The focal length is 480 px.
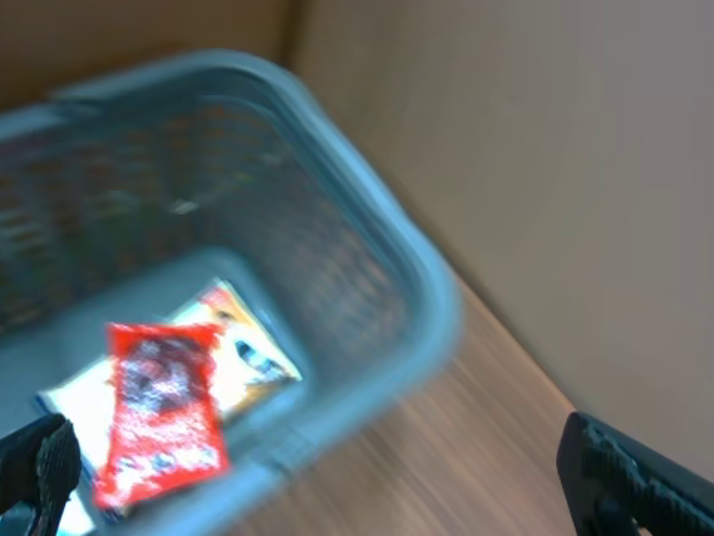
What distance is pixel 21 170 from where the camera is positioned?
13.06 inches

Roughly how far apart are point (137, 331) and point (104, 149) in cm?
18.3

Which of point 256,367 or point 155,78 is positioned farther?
point 256,367

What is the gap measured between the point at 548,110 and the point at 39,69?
0.455 metres

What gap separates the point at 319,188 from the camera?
395 mm

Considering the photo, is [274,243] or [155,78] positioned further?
[274,243]

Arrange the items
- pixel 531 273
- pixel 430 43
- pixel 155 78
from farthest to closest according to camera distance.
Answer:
pixel 531 273 → pixel 430 43 → pixel 155 78

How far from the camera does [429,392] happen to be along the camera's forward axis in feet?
2.003

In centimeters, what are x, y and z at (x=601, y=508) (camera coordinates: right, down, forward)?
(4.2, 4.1, 8.6)

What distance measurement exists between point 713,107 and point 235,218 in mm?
440

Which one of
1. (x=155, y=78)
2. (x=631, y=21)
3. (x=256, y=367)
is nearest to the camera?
(x=155, y=78)

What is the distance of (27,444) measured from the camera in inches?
3.00

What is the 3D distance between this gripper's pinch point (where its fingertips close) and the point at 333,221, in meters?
0.313

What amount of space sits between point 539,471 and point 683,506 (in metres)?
0.603

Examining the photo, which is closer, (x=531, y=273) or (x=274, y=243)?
(x=274, y=243)

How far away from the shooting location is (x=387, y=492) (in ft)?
1.772

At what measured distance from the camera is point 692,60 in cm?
39.3

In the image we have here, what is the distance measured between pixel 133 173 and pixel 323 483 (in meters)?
0.375

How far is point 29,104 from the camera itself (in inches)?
13.74

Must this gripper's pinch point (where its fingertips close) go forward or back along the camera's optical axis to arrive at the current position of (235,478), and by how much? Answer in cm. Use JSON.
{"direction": "forward", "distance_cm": 16.3}

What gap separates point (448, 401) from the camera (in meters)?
0.613

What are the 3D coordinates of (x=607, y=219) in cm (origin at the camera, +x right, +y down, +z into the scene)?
(25.4, -4.9, 51.1)

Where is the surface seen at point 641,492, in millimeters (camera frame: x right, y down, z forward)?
(42, 33, 75)

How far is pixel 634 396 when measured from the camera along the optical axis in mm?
595

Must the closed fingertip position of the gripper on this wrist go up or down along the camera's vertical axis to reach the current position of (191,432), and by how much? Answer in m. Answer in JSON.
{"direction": "down", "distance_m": 0.116}

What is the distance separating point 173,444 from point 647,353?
1.656ft

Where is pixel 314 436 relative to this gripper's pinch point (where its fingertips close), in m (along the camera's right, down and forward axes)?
(-0.016, 0.062, 0.178)
